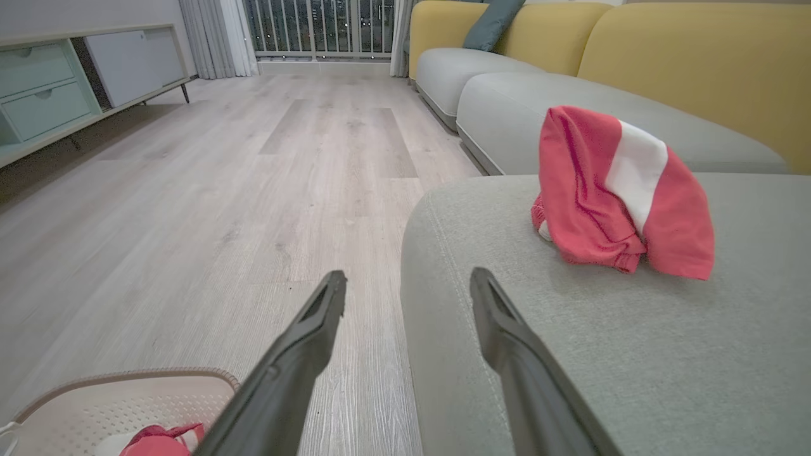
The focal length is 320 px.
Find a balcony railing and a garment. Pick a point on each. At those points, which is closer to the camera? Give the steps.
Balcony railing: pixel (313, 29), depth ≈ 382.7 cm
Garment: pixel (621, 209), depth ≈ 27.3 cm
Depths: 27.3 < 382.7
Closer: garment
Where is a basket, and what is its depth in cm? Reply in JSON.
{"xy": [105, 406], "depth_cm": 44.1}
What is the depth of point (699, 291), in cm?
27.8
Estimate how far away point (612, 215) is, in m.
0.269
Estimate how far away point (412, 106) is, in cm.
252.8
